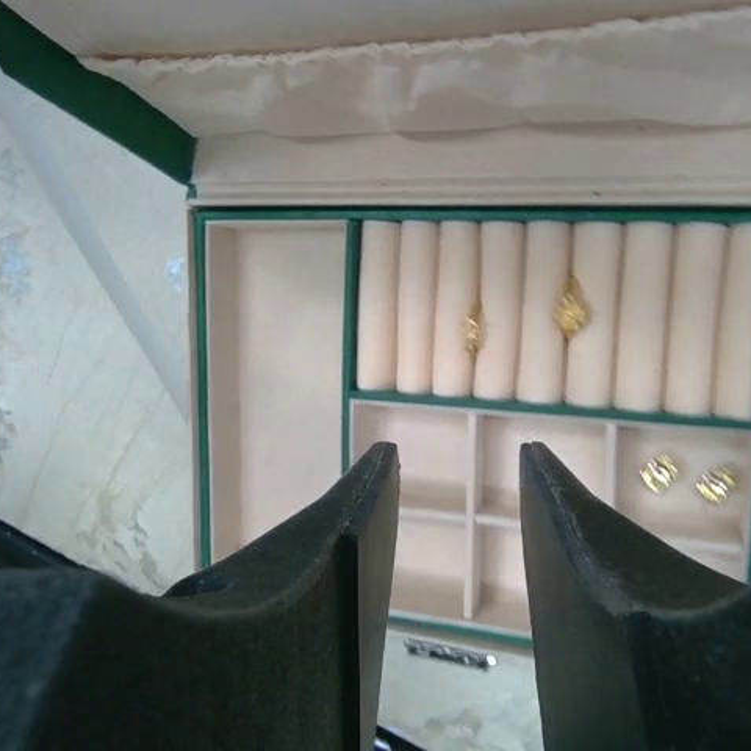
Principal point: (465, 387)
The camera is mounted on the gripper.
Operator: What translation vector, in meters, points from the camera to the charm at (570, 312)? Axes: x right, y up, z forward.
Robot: [0.035, 0.025, 0.228]
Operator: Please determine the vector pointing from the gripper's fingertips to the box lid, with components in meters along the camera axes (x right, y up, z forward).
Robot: [-0.085, 0.110, 0.054]
